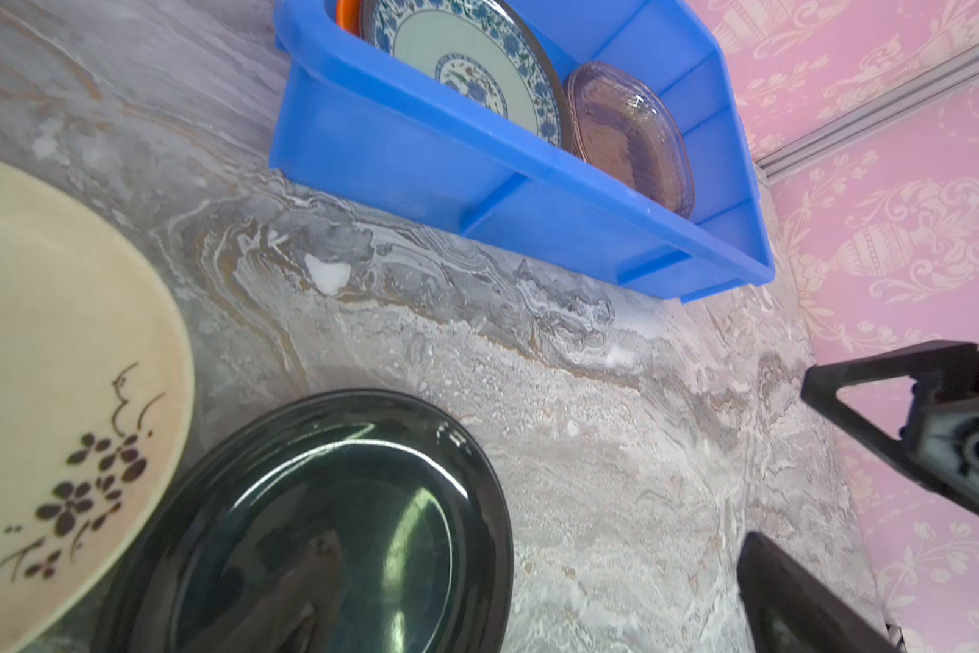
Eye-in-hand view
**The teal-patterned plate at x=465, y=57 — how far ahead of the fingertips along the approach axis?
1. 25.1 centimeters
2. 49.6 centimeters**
1. 25.1 centimeters

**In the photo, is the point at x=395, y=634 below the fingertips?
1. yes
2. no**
1. yes

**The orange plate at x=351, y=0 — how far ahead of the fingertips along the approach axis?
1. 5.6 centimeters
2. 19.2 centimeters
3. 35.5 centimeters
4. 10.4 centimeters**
2. 19.2 centimeters

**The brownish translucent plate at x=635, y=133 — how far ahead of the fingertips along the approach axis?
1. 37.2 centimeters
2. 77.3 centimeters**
1. 37.2 centimeters

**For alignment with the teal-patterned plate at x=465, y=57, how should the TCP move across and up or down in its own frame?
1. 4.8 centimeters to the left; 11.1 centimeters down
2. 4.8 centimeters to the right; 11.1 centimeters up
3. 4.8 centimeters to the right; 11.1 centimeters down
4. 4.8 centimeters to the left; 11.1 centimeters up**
4. 4.8 centimeters to the left; 11.1 centimeters up

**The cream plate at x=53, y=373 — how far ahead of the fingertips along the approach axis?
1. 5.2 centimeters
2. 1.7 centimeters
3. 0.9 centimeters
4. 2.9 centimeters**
1. 5.2 centimeters

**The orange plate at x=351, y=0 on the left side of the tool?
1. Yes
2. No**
1. Yes

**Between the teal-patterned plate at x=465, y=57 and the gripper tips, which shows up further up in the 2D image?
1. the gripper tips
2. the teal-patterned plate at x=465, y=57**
2. the teal-patterned plate at x=465, y=57

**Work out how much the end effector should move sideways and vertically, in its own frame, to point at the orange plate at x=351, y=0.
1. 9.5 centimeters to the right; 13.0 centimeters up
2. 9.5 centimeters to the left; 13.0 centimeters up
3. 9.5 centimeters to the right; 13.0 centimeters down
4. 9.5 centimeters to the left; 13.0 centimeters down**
2. 9.5 centimeters to the left; 13.0 centimeters up

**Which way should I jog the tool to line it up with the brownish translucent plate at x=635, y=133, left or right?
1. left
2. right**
2. right

